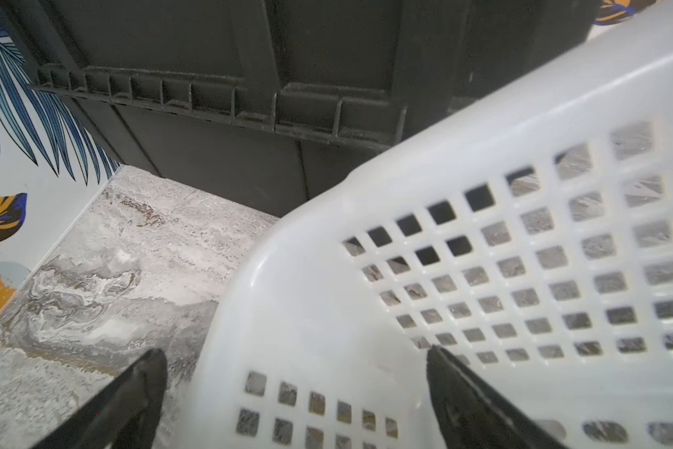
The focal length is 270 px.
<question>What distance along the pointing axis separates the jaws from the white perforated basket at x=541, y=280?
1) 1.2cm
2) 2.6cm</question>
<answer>1)</answer>
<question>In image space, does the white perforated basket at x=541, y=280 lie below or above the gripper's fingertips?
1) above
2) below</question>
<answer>1)</answer>
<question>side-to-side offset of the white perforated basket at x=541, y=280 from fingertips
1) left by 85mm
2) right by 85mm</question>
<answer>2)</answer>
